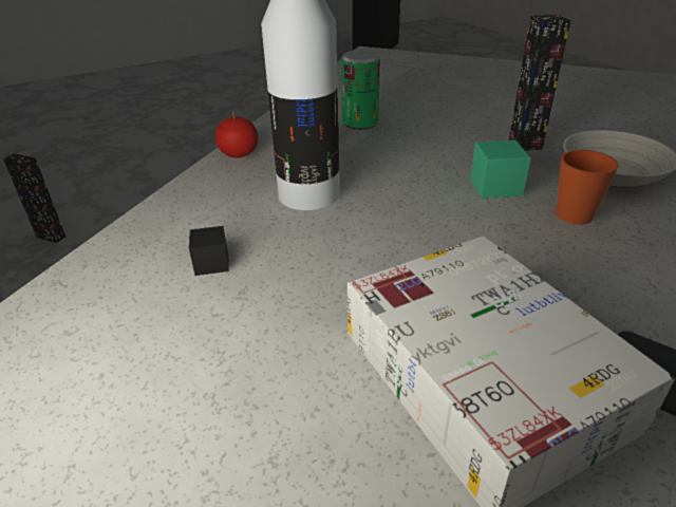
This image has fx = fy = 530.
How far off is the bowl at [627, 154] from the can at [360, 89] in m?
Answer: 0.436 m
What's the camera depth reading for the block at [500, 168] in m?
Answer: 0.719 m
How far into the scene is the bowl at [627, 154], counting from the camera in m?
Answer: 0.819 m
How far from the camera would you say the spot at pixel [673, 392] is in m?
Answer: 0.456 m
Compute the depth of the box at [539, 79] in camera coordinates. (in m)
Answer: 0.797 m
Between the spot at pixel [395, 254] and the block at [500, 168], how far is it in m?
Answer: 0.204 m
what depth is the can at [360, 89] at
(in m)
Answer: 0.904 m
